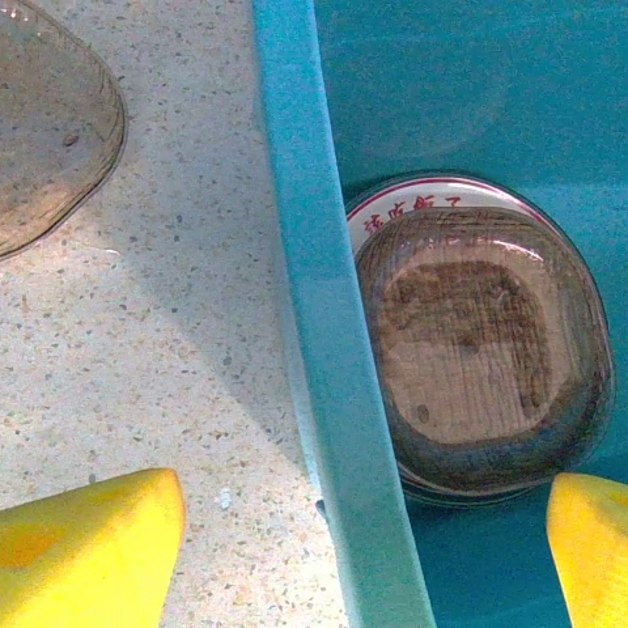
Operator: If the loose plate near column 11, row 131 were pushed directly toward the centre of the photo, which way would it move in the image, right or left?
Robot: right
Operator: Stitching this image onto the left end of a panorama, would the loose plate near column 11, row 131 sit nearer the stitch line than the far edge?
Robot: no
